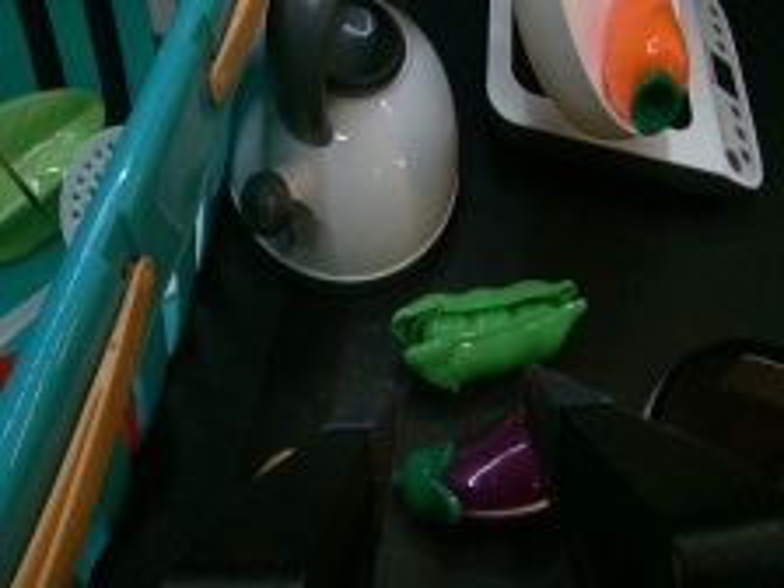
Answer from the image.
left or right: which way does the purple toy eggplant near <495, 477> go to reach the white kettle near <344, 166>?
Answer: Left
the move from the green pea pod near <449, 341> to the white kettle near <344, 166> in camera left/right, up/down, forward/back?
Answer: 47 millimetres left, 59 millimetres up, 6 millimetres back
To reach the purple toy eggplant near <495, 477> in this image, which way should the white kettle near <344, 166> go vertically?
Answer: Down
